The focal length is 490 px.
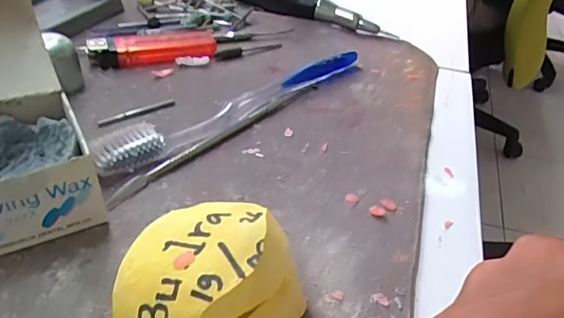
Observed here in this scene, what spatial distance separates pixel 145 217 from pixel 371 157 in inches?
4.64

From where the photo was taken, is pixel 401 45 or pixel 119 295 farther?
pixel 401 45

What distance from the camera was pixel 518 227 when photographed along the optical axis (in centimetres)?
130.4

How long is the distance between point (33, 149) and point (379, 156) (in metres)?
0.17

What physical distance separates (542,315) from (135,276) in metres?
0.12

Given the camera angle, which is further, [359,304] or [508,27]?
[508,27]

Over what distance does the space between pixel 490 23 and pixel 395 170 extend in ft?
3.62

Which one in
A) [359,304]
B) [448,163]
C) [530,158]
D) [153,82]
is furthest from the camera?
[530,158]

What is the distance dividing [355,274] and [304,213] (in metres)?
0.04

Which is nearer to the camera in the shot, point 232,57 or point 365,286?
point 365,286

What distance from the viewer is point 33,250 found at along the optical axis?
197 millimetres

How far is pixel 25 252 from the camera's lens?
196 millimetres

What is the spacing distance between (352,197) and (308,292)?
2.32 inches

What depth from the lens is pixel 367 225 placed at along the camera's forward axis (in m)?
0.22

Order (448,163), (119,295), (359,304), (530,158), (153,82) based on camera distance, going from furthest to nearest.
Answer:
1. (530,158)
2. (153,82)
3. (448,163)
4. (359,304)
5. (119,295)

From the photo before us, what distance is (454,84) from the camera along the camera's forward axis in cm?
33.6

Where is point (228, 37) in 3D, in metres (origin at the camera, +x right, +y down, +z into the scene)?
(-0.037, -0.086, 0.357)

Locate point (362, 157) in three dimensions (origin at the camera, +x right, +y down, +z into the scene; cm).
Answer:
(4.3, -0.1, 25.8)

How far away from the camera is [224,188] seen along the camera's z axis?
0.23 metres

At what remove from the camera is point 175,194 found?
226 mm

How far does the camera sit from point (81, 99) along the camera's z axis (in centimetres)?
28.6

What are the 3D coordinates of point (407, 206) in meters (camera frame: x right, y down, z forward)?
(0.059, 0.023, 0.227)

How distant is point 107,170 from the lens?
0.23 meters
